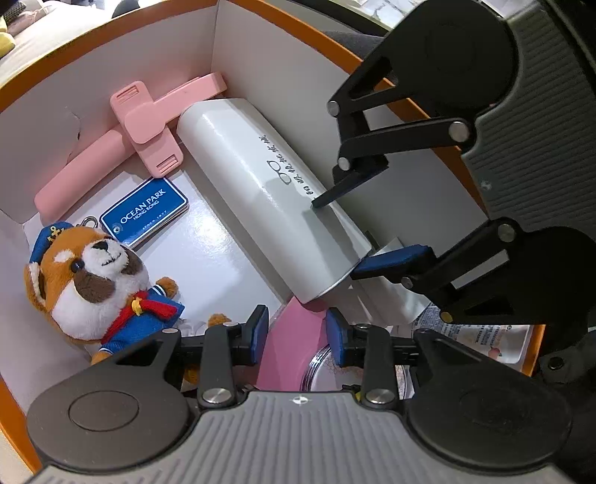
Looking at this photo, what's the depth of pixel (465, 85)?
The depth is 7.8 centimeters.

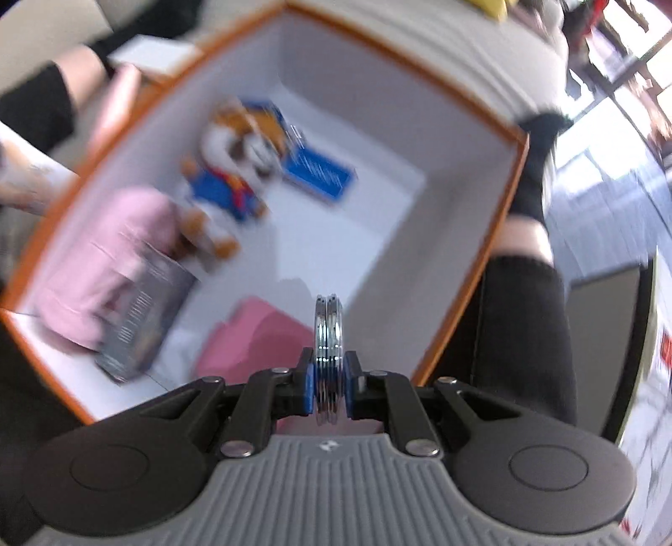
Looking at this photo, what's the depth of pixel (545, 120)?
The depth is 30.4 centimeters.

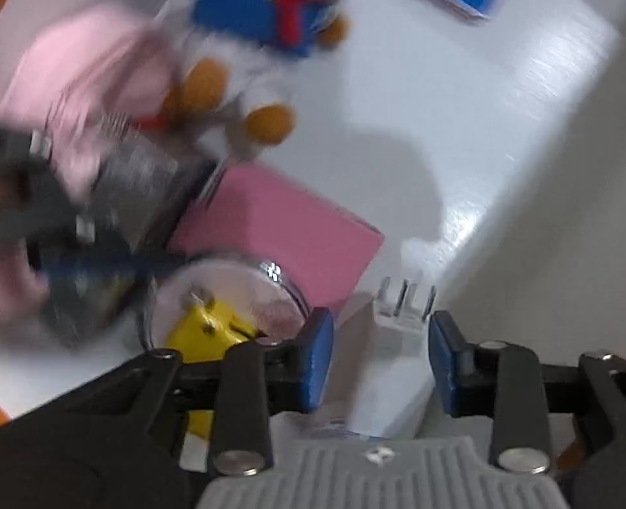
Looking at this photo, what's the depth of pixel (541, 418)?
The depth is 6.5 centimeters.

